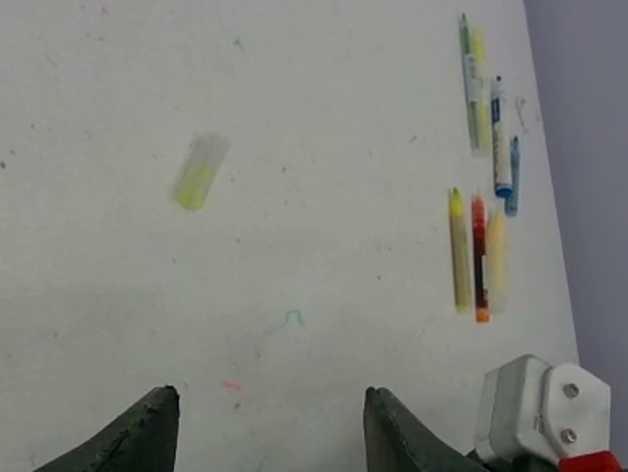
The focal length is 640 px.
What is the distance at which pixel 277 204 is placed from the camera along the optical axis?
0.347m

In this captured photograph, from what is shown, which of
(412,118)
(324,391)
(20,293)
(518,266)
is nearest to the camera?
(20,293)

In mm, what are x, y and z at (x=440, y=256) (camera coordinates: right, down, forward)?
(99, 17, 502)

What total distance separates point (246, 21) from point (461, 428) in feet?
1.075

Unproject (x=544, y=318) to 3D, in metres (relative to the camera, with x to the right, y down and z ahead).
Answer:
(0.253, 0.091, 0.691)

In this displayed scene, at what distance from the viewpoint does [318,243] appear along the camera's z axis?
14.58 inches

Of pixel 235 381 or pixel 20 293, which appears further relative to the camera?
pixel 235 381

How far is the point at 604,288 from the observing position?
81.0 cm

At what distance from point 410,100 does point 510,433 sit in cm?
33.7

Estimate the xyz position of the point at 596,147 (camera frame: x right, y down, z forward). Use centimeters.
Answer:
(36.5, -11.4, 82.8)

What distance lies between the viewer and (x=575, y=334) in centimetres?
82.6

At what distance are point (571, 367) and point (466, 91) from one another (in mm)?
414

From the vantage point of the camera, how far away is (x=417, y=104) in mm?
517

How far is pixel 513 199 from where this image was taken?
2.121 ft

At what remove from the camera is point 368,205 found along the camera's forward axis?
426 mm

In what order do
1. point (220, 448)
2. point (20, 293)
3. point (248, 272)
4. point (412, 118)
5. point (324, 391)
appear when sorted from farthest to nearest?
1. point (412, 118)
2. point (324, 391)
3. point (248, 272)
4. point (220, 448)
5. point (20, 293)

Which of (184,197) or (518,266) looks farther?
(518,266)

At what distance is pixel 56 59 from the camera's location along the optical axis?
0.252 meters

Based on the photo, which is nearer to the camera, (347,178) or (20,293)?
(20,293)

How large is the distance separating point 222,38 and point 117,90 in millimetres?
82

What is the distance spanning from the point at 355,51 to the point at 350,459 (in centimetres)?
27.2

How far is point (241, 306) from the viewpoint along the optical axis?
1.015 feet

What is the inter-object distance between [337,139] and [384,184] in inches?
2.27
